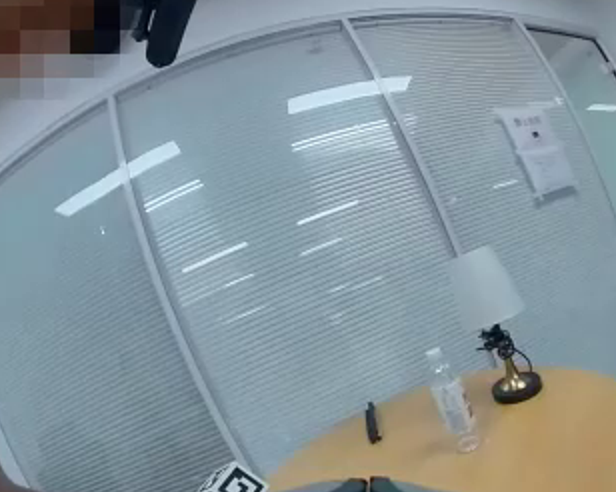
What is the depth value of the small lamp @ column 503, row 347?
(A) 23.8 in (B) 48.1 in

(A)

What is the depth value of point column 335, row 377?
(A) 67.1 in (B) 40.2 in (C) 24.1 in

(B)

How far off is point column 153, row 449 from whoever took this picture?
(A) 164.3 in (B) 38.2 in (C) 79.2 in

(B)

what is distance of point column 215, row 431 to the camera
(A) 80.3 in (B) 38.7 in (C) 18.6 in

(B)

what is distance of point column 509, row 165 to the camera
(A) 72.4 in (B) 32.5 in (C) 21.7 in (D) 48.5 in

(D)

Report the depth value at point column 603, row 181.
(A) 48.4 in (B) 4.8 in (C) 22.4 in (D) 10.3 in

(A)

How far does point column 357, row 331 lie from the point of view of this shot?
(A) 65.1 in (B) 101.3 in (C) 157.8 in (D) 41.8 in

(D)

